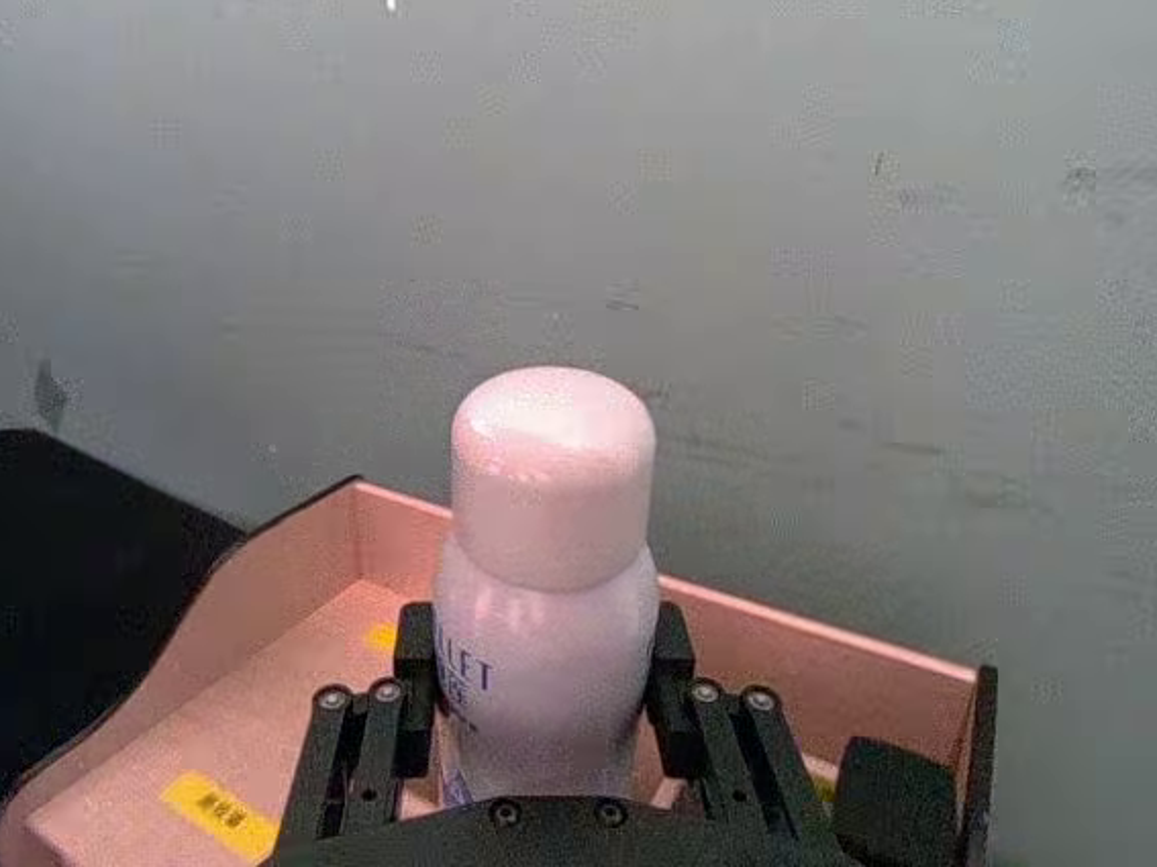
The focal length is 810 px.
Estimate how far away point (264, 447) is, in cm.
58.1
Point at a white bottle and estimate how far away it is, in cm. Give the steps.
Location: (545, 582)
Edges: (434, 588), (655, 582)
Span in pixels = sqrt((655 - 434)**2 + (588 - 582)**2) = 221 px
Real span ~ 3.8 cm
Distance = focal length * real span / span in pixels = 810 * 3.8 / 221 = 13.9 cm
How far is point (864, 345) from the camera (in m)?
0.313
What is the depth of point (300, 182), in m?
0.475
